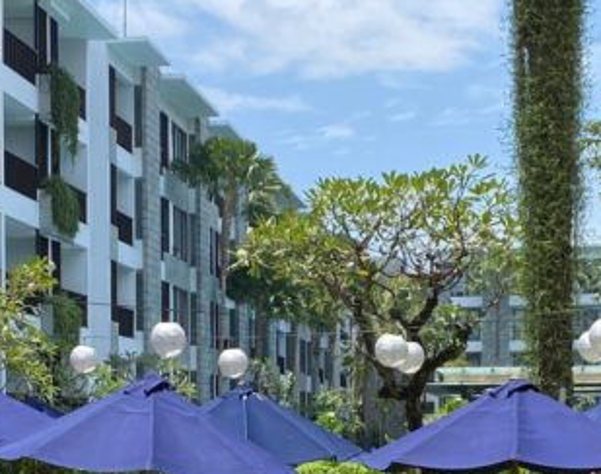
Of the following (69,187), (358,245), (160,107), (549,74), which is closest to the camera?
(549,74)

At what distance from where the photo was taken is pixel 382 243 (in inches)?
1006

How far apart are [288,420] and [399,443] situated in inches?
196

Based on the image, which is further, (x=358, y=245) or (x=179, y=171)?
(x=179, y=171)

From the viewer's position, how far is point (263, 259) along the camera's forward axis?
27.0 metres

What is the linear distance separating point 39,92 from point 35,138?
1.33 meters

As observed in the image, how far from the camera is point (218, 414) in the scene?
17.8m

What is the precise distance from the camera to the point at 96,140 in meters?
50.5

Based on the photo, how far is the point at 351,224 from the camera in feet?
83.9

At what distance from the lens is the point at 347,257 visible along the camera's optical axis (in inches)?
1010

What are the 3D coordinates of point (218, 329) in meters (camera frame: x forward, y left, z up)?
(68.86, 3.27, -3.68)

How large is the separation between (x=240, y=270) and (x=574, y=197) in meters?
53.6

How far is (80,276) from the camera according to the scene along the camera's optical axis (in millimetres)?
48192

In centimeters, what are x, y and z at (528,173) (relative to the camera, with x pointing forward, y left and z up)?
(1885, -251, 70)

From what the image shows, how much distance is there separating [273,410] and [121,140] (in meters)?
37.1

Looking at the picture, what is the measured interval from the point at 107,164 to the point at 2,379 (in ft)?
44.4

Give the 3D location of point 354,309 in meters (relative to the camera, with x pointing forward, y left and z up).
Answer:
(25.96, -0.82, -1.10)

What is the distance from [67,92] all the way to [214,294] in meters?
24.2

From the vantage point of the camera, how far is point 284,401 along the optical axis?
74544mm

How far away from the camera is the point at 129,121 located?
181 ft

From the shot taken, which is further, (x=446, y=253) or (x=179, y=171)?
(x=179, y=171)

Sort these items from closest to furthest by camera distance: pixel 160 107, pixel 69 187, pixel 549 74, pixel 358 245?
pixel 549 74 → pixel 358 245 → pixel 69 187 → pixel 160 107

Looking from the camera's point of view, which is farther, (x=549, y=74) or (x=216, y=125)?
(x=216, y=125)
